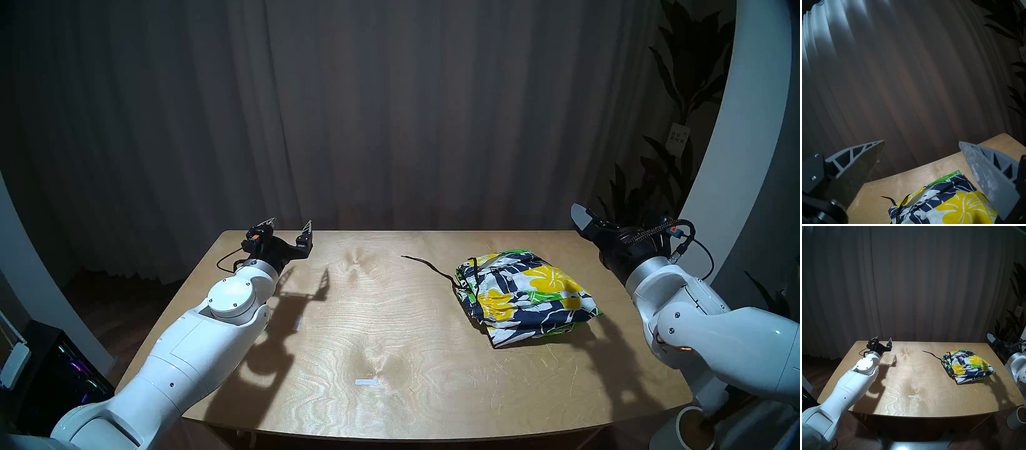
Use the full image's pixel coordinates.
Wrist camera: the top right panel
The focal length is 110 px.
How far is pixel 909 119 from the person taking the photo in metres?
0.994

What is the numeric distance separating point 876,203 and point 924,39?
108.8 centimetres

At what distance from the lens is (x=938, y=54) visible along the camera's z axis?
845 millimetres

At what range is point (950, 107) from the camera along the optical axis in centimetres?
92.0

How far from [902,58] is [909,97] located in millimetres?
327

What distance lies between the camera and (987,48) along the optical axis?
30.81 inches

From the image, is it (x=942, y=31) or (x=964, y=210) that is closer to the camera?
(x=964, y=210)

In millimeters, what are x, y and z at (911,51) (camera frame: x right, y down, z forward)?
(-25, -497, 866)

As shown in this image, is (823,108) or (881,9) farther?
(823,108)

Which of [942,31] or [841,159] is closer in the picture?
[841,159]

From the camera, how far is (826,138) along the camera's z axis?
3.826ft

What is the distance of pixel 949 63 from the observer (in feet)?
2.786

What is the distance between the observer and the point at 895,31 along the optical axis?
85.1cm

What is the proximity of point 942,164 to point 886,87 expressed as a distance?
76.4cm

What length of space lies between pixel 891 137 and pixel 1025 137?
1375 millimetres

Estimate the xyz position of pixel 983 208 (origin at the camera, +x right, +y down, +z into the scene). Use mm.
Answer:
(130, 186, 162)

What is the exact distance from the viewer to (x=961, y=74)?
856 millimetres

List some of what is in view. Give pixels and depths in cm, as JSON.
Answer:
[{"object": "pants", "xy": [947, 206], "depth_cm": 21.0}]
